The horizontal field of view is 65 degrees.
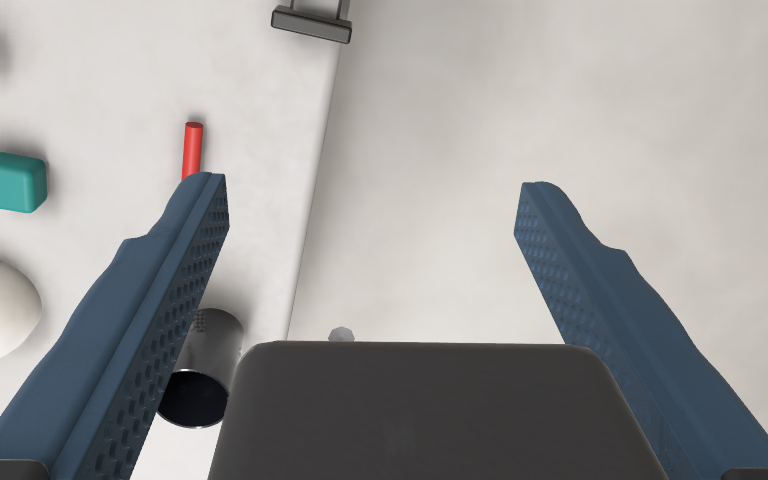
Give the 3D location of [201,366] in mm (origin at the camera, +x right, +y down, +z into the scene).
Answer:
(-190, 132, 627)

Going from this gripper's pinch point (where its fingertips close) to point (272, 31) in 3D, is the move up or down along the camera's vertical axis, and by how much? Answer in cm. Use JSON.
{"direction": "up", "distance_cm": 18.7}

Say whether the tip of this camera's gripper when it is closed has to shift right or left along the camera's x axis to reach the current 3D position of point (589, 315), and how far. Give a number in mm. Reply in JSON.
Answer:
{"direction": "right", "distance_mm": 42}

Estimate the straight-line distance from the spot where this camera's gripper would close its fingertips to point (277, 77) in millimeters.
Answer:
459

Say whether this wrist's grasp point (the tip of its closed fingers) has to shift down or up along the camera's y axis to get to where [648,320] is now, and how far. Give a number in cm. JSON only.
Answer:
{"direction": "down", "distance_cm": 2.5}

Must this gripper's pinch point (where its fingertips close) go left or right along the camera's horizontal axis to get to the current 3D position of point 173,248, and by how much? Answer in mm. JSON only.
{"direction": "left", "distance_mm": 41}

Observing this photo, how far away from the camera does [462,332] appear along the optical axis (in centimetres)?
174.3

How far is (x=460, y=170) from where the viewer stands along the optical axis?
58.76 inches

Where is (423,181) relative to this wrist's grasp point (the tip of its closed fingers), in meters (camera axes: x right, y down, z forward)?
(0.101, -0.136, 1.335)

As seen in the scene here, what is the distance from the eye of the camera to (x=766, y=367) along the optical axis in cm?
185.6

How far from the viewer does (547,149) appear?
1474mm

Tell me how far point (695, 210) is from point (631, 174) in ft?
0.72

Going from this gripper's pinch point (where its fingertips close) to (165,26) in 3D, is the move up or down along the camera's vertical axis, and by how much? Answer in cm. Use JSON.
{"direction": "up", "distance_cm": 19.0}

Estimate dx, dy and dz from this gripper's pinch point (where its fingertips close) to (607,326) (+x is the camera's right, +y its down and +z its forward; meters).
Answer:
(0.043, 0.026, -0.059)

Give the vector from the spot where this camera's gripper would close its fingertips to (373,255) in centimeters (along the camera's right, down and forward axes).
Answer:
(-2.5, 5.1, 143.5)

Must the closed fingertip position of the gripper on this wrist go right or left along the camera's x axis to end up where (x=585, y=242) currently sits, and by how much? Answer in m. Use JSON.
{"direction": "right", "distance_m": 0.048}

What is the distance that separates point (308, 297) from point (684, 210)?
1026 millimetres

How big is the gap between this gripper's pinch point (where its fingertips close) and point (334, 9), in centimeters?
41.5

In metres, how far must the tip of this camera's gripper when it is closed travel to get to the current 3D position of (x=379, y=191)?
1.35

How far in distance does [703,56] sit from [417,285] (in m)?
0.89
